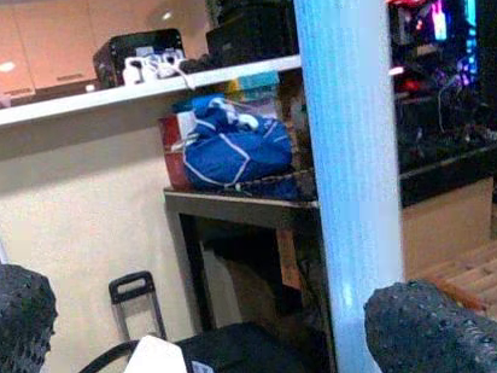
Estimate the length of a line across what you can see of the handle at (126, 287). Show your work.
True size ≈ 14.7 cm
Opposite edges: (109, 293), (152, 279)
Size in pixels = sqrt((152 - 109)^2 + (293 - 279)^2) = 45 px
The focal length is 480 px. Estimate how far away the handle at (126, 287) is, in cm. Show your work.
Distance = focal length * true size / size in pixels = 480 * 14.7 / 45 = 156.8 cm
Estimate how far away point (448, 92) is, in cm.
121.3
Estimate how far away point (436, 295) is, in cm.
9.1
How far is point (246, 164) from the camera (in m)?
1.295
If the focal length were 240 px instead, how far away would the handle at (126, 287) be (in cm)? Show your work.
Distance = focal length * true size / size in pixels = 240 * 14.7 / 45 = 78.4 cm
